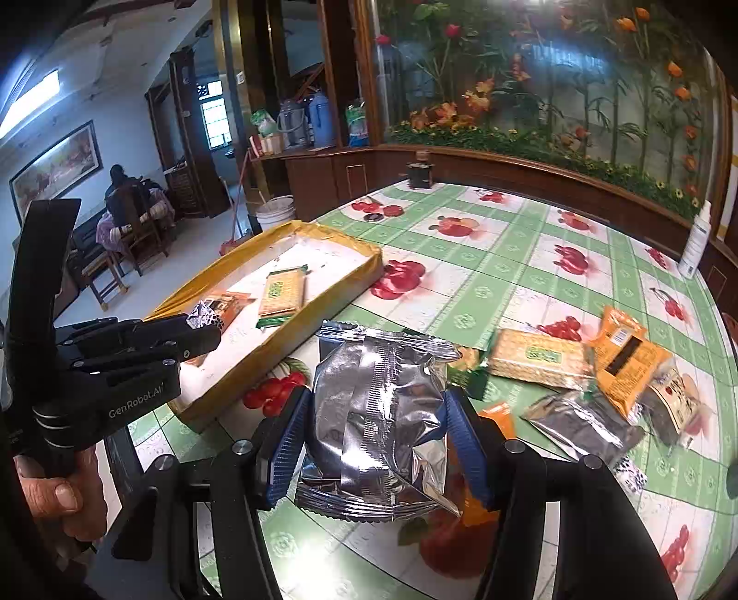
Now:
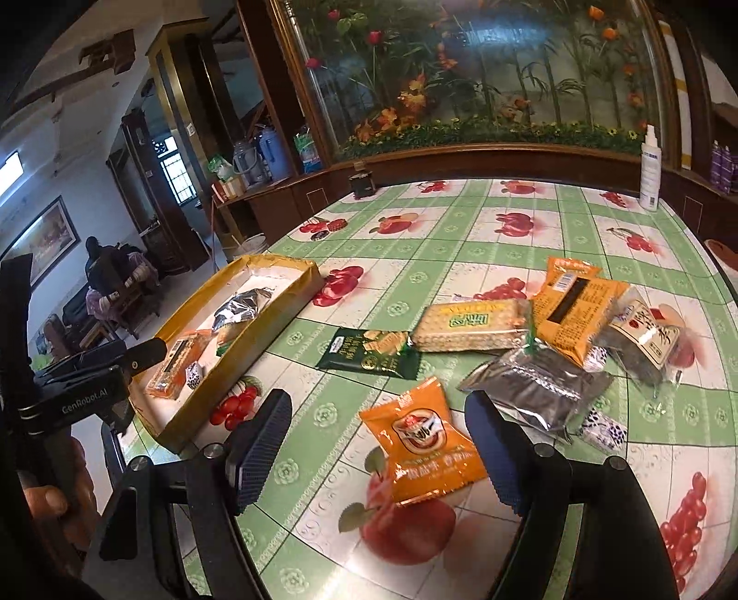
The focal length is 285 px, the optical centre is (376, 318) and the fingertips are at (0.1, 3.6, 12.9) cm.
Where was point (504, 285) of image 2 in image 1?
[563, 322]
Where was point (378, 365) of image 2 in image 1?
[449, 379]
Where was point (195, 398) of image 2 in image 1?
[231, 376]
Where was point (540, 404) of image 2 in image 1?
[592, 446]
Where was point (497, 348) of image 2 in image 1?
[562, 386]
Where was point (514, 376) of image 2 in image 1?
[574, 417]
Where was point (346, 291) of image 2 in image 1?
[408, 288]
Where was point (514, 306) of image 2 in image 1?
[583, 351]
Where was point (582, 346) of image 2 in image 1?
[629, 401]
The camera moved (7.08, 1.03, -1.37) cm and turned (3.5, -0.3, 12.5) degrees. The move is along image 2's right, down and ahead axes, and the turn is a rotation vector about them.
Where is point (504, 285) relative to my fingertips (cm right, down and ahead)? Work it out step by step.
In image 1: (563, 322)
Lens distortion: too large to triangulate
Estimated depth ≈ 28.3 cm
Right of the camera ≈ 13.8 cm
Down from the camera ≈ -3.5 cm
From the fingertips = (right, down, depth) − fingertips = (13.8, -3.5, 28.3) − (0.1, 3.6, 12.9) = (13.7, -7.1, 15.4) cm
Between the fingers? no
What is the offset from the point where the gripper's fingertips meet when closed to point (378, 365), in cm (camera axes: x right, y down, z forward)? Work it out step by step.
In image 1: (449, 379)
Lens distortion: small
With the camera's turn undone = (449, 379) rotated by (-3.5, 0.3, -12.5) degrees = (465, 380)
Parallax in x = 465 − 378 = 87 px
Pixels from centre = 465 − 376 = 89 px
Depth = (focal length × move right − pixels from centre × move ahead) ÷ parallax = (285 × 7.08 − 89 × (-1.37)) ÷ 87 = (2017.8 − (-121.93)) ÷ 87 = 2139.73 ÷ 87 = 24.6 cm
Right of the camera = (x − centre x) × depth ÷ focal length = (378 − 376) × 24.6 ÷ 285 = 0.2 cm
Down from the camera = (y − centre y) × depth ÷ focal length = (365 − 318) × 24.6 ÷ 285 = 4.1 cm
From the fingertips = (right, down, depth) − fingertips = (0.2, 4.1, 24.6) − (0.1, 3.6, 12.9) = (0.1, 0.5, 11.7) cm
Between the fingers? no
